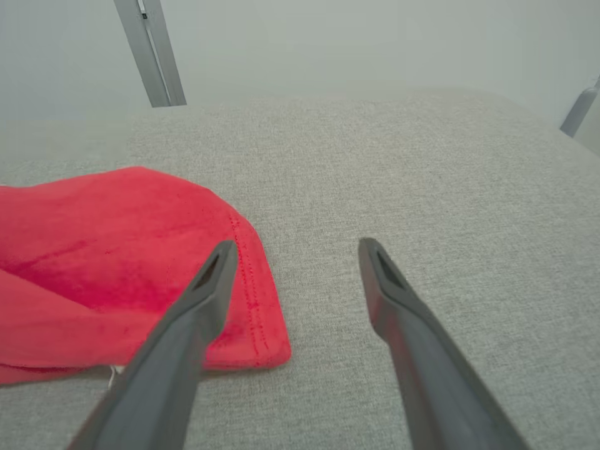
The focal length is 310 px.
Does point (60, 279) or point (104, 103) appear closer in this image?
point (60, 279)

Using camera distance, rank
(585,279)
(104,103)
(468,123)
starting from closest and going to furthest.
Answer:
(585,279)
(468,123)
(104,103)

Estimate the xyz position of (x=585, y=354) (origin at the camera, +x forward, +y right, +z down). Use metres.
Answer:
(0.164, 0.150, 0.068)

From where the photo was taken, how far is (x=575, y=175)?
0.890 feet

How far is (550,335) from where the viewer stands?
0.17 meters

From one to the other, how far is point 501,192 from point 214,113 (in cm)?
29.0

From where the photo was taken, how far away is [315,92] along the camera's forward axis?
0.66 meters

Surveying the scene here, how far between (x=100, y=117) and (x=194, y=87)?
0.33 meters

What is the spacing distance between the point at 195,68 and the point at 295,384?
629mm

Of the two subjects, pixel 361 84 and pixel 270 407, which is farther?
pixel 361 84

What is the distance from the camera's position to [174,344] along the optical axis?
0.07m

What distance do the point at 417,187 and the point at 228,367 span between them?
190mm

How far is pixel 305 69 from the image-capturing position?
628mm

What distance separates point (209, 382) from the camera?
14.7 cm

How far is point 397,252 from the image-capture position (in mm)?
201

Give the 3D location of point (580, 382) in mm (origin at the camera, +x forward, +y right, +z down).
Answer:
(155, 140, 79)

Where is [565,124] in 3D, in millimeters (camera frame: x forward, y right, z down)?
(787, 670, -253)

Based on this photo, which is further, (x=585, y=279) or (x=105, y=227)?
(x=585, y=279)

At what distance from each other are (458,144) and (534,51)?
0.58 metres

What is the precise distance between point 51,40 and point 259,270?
0.67 m

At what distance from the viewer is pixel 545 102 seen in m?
0.75

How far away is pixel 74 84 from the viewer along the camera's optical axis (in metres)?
0.58

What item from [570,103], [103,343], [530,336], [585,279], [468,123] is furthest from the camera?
[570,103]
